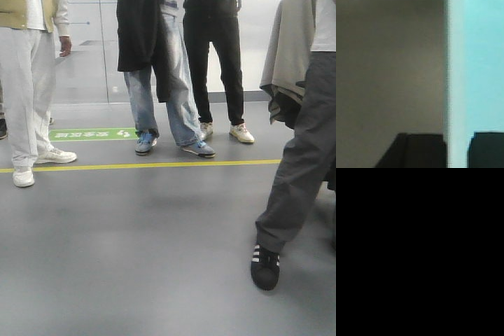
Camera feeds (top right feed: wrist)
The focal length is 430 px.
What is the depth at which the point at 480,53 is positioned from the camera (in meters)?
0.224

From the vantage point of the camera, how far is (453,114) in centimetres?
11.5

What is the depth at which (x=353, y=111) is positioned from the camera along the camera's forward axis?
4.695ft

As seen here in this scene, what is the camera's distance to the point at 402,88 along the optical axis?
148.7cm

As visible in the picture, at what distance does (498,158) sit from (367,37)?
155.7cm

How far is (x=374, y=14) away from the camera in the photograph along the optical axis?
1706 millimetres

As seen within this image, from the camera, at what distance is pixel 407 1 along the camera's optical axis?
176.1 centimetres

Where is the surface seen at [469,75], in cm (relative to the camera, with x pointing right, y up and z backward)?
(2.5, 0.4, -22.4)

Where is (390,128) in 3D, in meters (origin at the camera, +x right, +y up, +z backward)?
(-0.093, -0.137, -1.375)

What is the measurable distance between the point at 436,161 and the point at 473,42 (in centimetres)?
13.5

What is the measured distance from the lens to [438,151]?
102mm

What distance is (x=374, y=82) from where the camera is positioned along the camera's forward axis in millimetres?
1500

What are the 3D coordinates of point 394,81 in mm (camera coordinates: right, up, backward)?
(-89, 8, -1504)

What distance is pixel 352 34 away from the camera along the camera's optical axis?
5.376ft

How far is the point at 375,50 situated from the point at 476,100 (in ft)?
4.561
